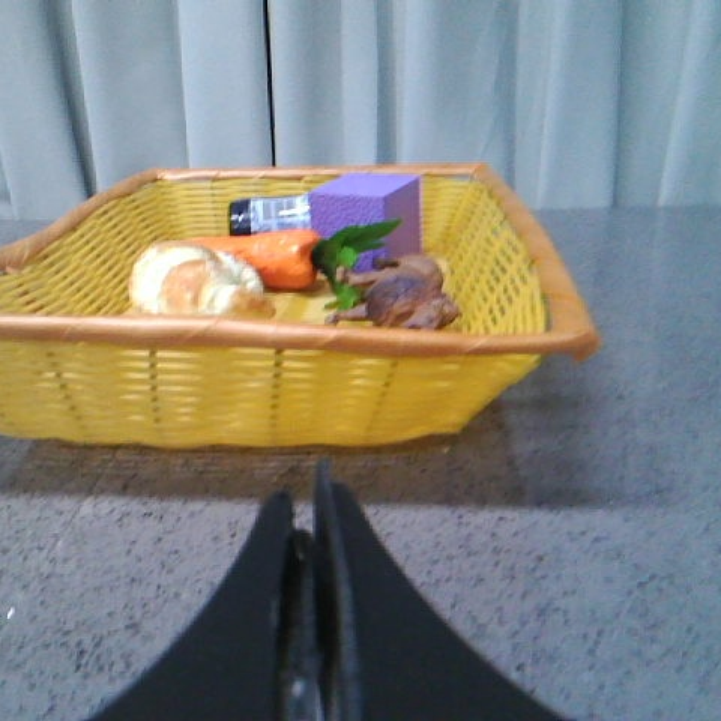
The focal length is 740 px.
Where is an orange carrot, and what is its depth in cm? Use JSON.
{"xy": [278, 254], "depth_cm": 49.3}
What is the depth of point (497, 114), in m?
0.71
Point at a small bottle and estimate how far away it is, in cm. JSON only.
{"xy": [286, 211], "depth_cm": 55.6}
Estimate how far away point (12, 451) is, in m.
0.34
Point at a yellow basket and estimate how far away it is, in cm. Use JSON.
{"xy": [15, 337], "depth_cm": 26.0}
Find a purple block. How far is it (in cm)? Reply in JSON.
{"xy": [358, 199], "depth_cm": 49.9}
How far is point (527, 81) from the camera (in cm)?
69.7
